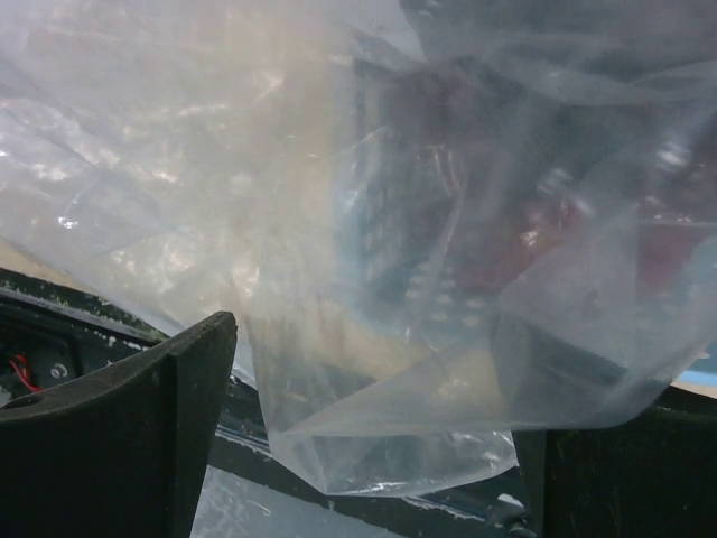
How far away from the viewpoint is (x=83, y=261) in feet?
1.101

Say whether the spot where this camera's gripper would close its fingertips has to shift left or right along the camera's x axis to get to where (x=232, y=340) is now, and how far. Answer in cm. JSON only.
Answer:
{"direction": "left", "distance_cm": 4.3}

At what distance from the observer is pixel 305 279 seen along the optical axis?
0.277 m

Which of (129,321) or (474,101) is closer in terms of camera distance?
(474,101)

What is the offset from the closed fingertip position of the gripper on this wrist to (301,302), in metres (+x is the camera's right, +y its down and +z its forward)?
(-0.039, 0.001, 0.130)

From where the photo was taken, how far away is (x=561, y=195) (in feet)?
0.716

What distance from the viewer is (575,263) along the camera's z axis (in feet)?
0.721

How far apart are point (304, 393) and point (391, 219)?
0.130 meters

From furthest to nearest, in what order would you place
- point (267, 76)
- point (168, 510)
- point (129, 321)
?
point (129, 321) → point (267, 76) → point (168, 510)

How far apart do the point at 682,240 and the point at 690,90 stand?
6.7 cm

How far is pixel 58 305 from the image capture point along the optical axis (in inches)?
15.09

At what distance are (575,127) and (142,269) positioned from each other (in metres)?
0.292

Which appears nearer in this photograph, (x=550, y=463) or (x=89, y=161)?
(x=550, y=463)

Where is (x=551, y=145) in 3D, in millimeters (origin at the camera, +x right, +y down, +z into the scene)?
(91, -64, 214)

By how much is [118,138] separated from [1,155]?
0.340 feet

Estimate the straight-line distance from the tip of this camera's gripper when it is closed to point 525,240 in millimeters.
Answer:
118

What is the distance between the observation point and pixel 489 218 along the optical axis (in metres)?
0.228

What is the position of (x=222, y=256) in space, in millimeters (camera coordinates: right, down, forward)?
(-97, -13, 296)

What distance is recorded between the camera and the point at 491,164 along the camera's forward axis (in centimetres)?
22.3

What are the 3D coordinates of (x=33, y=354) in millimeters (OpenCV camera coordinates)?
(-310, 74, 404)

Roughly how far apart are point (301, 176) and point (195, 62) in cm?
9.5

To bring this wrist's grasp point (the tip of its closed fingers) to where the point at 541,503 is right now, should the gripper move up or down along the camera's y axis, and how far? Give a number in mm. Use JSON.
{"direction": "down", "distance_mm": 41}

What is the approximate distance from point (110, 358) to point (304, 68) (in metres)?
0.301

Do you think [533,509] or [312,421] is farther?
[312,421]

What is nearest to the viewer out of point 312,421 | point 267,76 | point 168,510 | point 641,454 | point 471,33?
point 641,454

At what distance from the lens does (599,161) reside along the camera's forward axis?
0.211 metres

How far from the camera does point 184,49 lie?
0.264 meters
